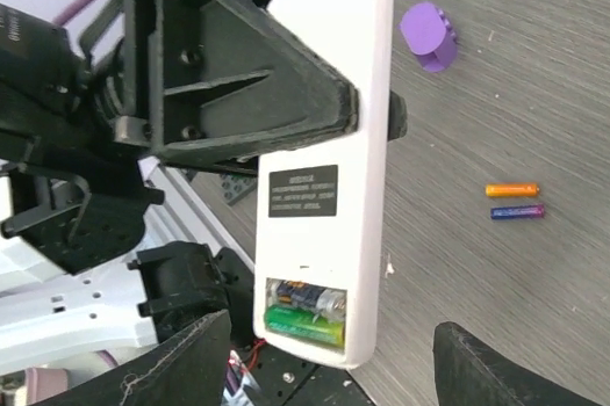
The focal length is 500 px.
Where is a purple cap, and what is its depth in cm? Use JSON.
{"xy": [428, 33], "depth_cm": 48.3}
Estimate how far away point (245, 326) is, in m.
0.502
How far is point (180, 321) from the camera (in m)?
0.427
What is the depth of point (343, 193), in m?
0.161
